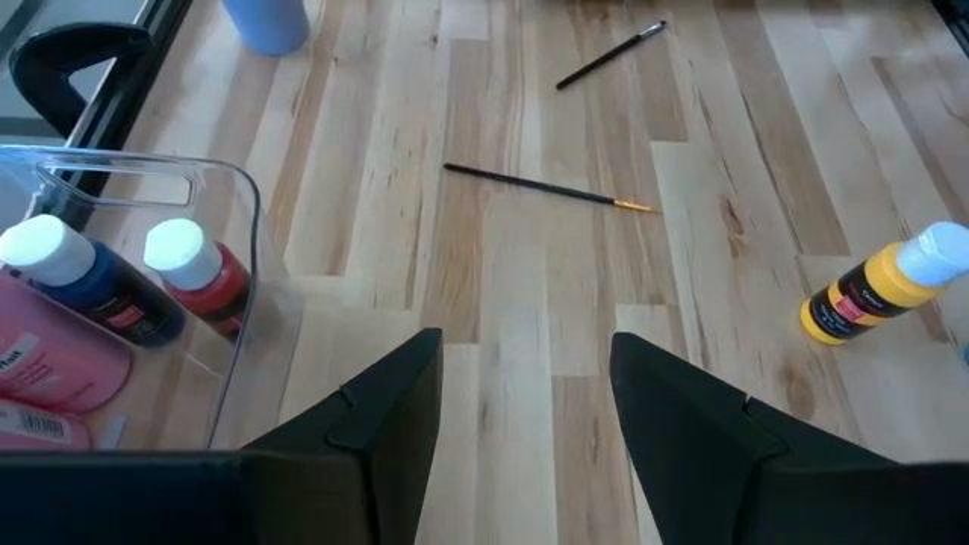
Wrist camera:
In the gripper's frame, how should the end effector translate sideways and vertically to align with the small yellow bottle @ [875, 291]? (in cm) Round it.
You'd move 20 centimeters to the right and 4 centimeters down.
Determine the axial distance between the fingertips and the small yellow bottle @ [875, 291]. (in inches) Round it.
Close to 6 inches.
